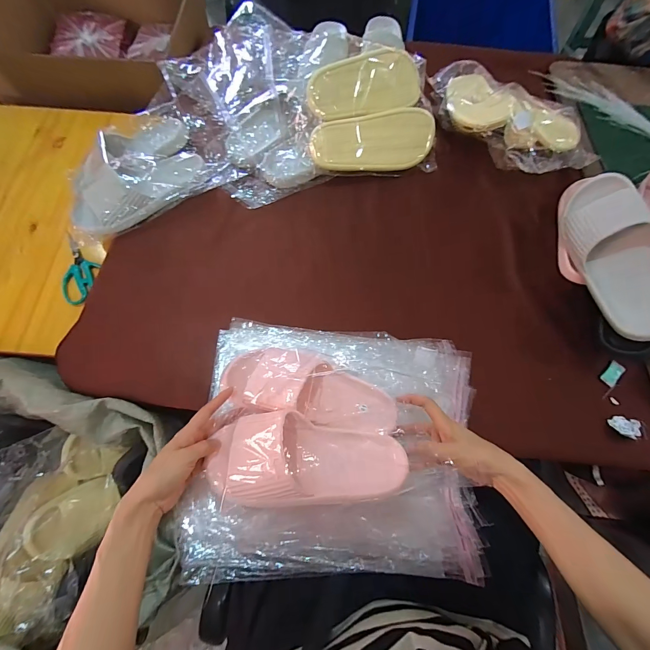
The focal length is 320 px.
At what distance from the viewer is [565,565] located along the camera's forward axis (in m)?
0.341

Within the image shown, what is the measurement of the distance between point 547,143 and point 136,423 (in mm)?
889

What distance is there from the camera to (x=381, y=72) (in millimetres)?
619

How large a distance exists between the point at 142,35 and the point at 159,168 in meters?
0.720

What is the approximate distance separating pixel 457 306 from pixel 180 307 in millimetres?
494

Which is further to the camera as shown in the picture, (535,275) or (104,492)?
(535,275)

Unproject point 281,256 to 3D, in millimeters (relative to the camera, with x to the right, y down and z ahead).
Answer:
(-84, -131, 615)

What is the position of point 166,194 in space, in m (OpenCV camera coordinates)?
(-0.297, -0.245, 0.603)

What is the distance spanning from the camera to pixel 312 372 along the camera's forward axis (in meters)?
0.453

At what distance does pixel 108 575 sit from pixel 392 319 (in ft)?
1.691

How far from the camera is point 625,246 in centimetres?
52.0

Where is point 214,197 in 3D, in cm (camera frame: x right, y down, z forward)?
(-21.9, -25.2, 63.4)

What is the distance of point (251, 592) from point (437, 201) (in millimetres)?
719

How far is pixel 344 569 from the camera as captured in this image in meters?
0.400

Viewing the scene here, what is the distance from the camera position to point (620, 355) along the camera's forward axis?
550 mm

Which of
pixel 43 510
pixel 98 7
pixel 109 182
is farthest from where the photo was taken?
pixel 98 7

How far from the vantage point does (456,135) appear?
2.352ft

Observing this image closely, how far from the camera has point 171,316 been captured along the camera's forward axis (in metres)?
0.556

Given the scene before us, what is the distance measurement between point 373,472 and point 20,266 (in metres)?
0.765

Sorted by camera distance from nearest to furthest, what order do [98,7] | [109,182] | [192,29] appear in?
1. [109,182]
2. [192,29]
3. [98,7]

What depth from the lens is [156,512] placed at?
14.45 inches

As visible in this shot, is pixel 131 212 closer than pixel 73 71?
Yes

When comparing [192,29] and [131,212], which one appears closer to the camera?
[131,212]
